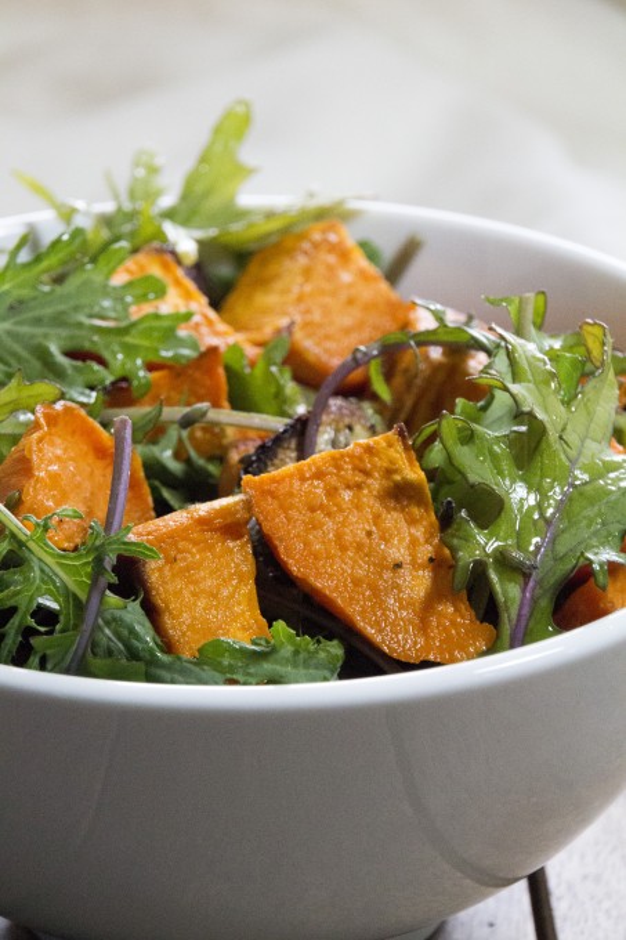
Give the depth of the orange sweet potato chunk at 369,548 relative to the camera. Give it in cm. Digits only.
32.4

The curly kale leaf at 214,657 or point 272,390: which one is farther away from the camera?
point 272,390

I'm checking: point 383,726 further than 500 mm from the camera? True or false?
False.

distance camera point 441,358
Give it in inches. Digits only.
15.7

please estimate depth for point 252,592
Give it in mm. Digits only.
327

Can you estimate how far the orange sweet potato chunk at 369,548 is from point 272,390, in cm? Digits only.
8.0

